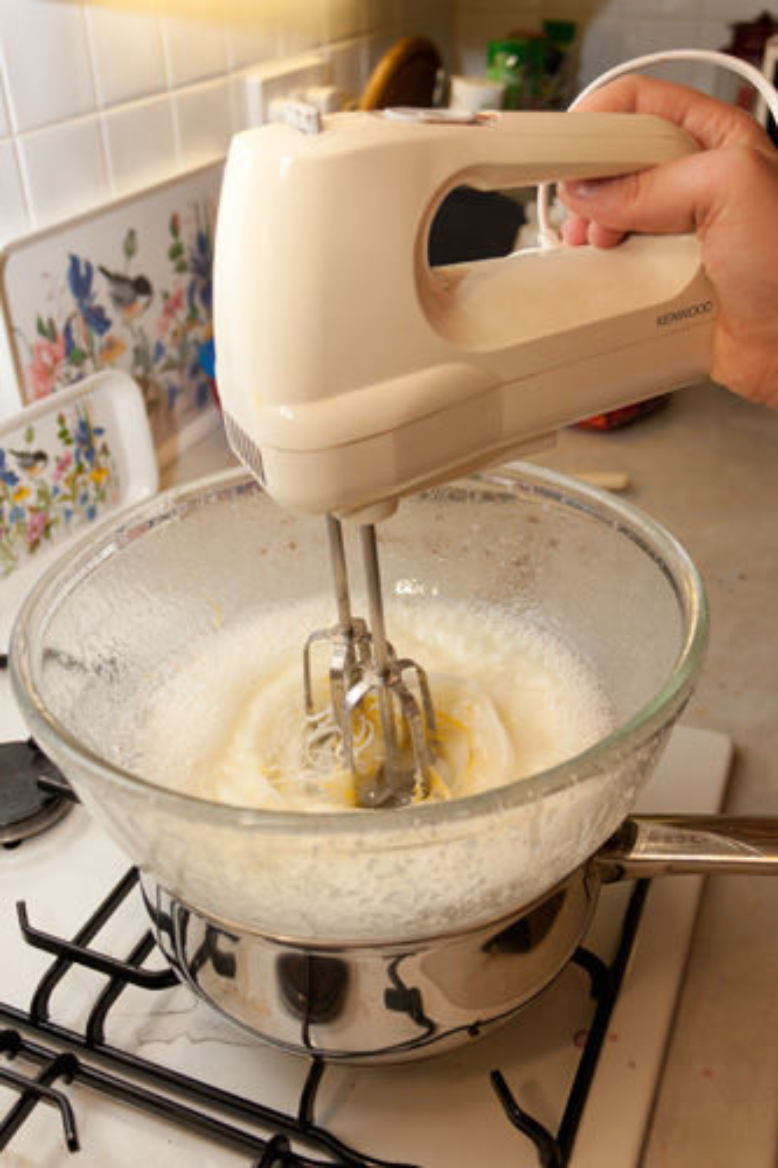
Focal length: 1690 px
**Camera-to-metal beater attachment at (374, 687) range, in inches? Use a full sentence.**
The distance between the lens and the metal beater attachment at (374, 687) is 26.4 inches.

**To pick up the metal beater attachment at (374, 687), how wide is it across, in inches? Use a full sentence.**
The real width of the metal beater attachment at (374, 687) is roughly 2.0 inches.

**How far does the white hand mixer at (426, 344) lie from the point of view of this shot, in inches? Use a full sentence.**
The z-distance from the camera to the white hand mixer at (426, 344) is 22.9 inches.

